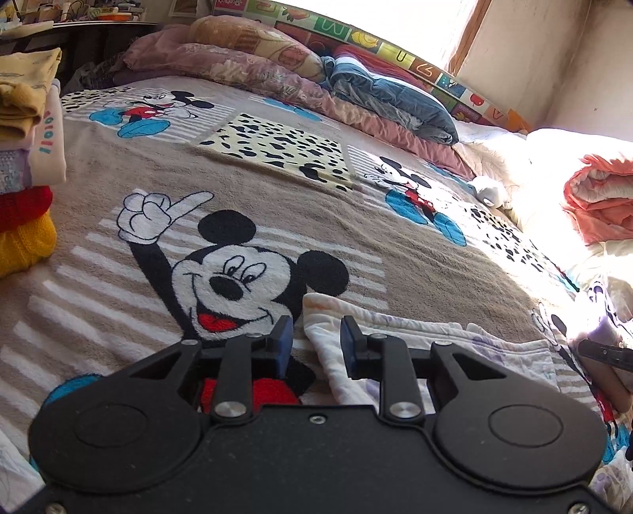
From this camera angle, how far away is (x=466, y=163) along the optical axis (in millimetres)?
1048

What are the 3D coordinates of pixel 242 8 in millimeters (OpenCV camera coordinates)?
(-362, -1174, 1002)

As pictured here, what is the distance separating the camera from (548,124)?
1310 mm

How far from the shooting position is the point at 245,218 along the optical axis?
321mm

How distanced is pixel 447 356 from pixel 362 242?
281 mm

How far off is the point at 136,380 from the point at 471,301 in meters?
0.39

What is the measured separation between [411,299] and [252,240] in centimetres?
18.1

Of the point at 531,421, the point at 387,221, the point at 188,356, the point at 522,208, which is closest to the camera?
the point at 531,421

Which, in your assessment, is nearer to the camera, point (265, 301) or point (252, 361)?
point (252, 361)

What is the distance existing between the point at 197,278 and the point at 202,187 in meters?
0.16

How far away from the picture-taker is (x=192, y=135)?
0.45 meters

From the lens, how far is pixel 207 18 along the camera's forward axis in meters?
0.83

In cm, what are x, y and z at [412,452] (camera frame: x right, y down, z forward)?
(1.9, 4.0, 4.8)

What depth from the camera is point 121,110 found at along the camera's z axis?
1.470ft

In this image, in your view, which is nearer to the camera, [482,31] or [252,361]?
[252,361]

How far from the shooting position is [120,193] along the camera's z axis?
0.886 ft

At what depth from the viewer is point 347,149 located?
0.70 m

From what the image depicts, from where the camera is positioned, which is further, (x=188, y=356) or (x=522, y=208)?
(x=522, y=208)

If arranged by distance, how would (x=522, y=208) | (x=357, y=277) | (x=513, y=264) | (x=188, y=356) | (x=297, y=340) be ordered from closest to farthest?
1. (x=188, y=356)
2. (x=297, y=340)
3. (x=357, y=277)
4. (x=513, y=264)
5. (x=522, y=208)

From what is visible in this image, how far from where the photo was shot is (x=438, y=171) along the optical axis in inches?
37.06

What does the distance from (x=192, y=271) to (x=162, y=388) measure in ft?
0.60

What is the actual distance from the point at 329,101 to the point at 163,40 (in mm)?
729

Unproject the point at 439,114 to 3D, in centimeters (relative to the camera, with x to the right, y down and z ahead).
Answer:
(47.8, -55.5, 100.4)
